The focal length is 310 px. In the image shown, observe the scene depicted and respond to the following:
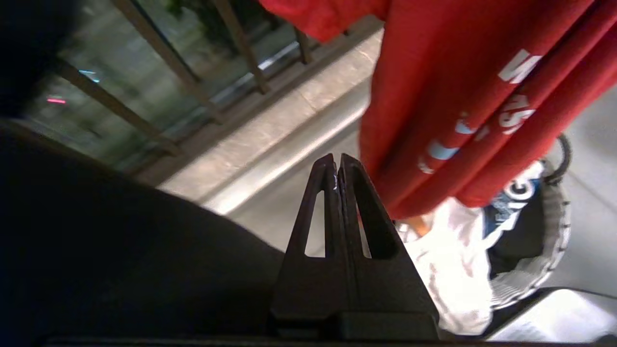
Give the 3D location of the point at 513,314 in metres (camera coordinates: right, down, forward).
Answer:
(0.402, 0.267, 0.609)

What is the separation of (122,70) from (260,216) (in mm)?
588

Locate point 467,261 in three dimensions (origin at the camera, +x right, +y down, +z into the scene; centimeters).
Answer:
(28.8, 15.0, 56.4)

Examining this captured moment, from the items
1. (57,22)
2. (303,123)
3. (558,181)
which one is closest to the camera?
(57,22)

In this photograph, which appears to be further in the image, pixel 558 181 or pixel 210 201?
pixel 210 201

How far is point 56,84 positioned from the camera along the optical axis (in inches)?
18.72

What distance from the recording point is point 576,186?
0.868 meters

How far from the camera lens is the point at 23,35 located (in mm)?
403

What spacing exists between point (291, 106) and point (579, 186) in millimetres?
830

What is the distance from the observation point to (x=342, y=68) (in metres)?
0.785

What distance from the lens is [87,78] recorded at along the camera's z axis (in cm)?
49.4

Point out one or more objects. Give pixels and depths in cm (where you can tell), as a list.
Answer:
- garment (458, 96)
- basket (554, 231): 57.9 cm

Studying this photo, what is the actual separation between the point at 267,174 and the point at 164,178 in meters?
0.284

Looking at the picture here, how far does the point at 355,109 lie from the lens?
94.8 cm

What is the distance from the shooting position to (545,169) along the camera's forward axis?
59.3cm

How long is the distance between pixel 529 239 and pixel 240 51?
664 mm

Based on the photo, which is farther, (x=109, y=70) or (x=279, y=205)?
(x=279, y=205)

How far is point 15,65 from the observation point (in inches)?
16.74
